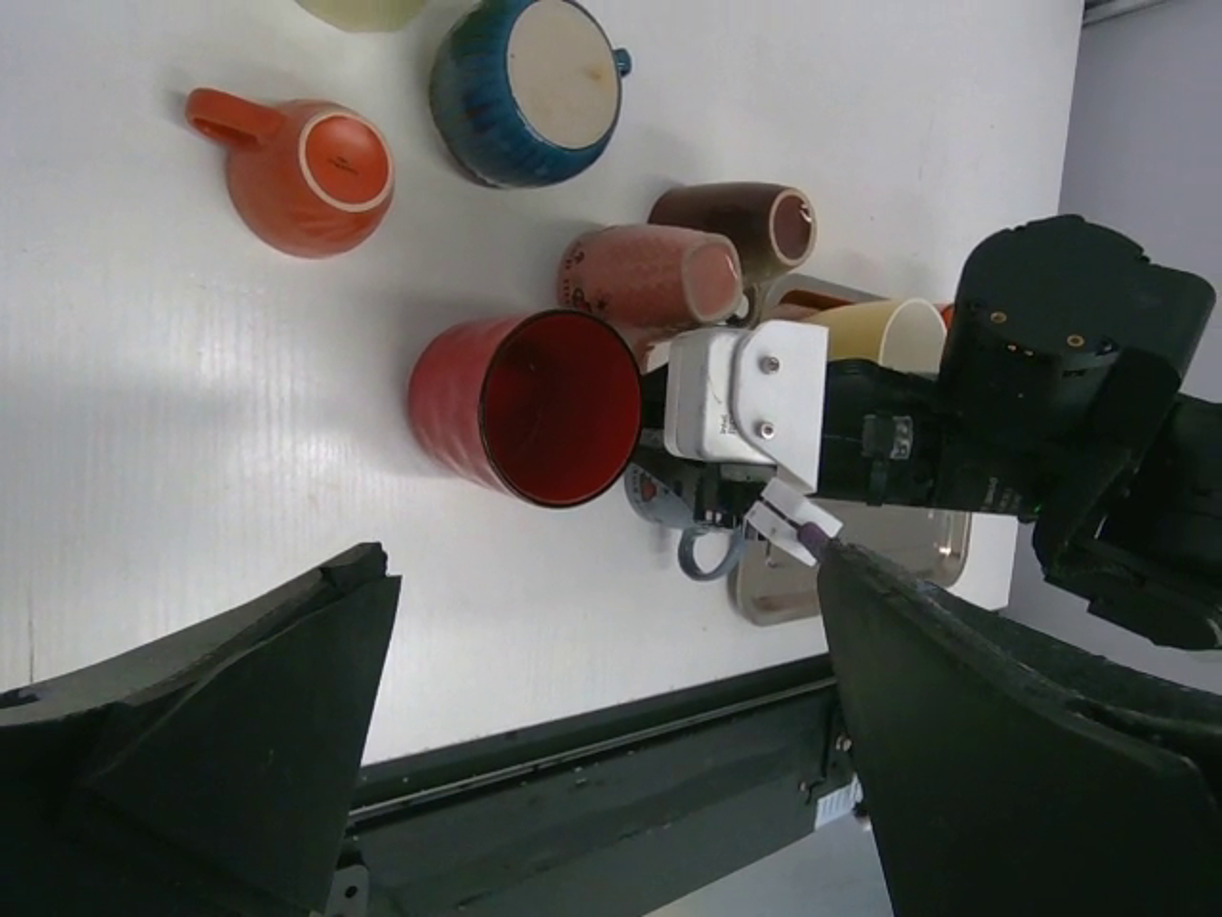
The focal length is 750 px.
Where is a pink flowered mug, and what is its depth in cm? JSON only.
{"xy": [650, 277], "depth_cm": 37.1}
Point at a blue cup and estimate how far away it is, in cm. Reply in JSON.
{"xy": [520, 86], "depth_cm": 32.1}
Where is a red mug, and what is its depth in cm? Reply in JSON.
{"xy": [531, 407], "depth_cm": 41.2}
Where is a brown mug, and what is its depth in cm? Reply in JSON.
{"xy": [745, 220], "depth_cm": 40.7}
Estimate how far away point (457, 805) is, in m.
0.422
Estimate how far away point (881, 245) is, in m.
0.612
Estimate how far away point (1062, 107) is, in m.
0.797
